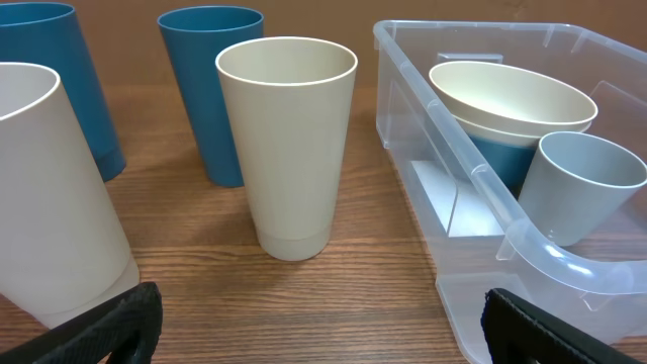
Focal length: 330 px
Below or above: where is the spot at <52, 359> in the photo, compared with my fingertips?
Below
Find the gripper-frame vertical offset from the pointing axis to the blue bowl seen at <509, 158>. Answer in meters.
Down 0.046 m
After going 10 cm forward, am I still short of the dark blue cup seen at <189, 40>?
Yes
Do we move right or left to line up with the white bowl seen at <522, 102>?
Right
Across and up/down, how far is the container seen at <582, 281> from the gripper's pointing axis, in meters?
Right 0.104 m, down 0.020 m
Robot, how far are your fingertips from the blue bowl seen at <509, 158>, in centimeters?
29.1 cm
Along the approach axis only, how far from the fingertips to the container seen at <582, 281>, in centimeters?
2.9 cm
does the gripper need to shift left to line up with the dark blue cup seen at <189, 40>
Yes
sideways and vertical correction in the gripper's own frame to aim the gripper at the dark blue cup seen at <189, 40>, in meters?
Left 0.107 m, up 0.060 m
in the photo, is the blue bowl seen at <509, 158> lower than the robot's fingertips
No
